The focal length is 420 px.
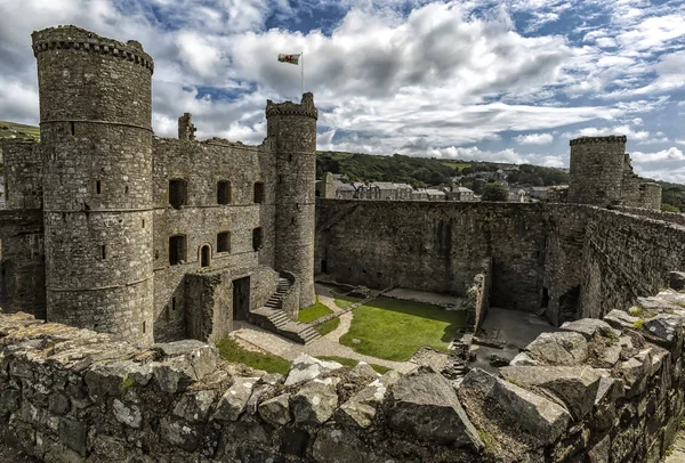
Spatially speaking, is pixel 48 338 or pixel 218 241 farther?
pixel 218 241

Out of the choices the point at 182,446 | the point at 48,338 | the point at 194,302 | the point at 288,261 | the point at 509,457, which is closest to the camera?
the point at 509,457

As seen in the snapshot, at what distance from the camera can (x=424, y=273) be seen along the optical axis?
88.0 ft

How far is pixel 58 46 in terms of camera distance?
511 inches

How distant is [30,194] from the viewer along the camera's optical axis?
50.0 feet

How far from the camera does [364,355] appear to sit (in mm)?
17156

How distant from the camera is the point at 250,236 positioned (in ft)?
73.1

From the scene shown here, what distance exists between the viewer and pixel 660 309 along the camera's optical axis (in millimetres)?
5418

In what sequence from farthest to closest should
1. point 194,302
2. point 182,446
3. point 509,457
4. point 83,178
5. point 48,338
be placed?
point 194,302
point 83,178
point 48,338
point 182,446
point 509,457

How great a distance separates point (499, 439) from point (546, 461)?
0.38 meters

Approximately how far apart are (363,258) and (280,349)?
12294 millimetres

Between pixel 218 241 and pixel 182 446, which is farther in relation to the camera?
pixel 218 241

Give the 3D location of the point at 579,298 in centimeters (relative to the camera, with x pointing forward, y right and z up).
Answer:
(1938, 1093, -308)

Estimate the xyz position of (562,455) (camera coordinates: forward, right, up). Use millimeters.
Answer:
(2908, 1521, -1553)

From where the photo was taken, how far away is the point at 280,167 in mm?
23094

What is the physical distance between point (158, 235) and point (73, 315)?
4.66 metres

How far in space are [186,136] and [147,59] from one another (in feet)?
16.0

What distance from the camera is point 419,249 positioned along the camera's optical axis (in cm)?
2689

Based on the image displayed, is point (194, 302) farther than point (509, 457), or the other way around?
point (194, 302)

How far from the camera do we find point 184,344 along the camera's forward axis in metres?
4.50

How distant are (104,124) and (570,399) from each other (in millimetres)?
14791

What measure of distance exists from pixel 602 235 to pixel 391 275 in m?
14.5

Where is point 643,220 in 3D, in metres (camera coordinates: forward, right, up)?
(10.27, 7.36, 0.27)
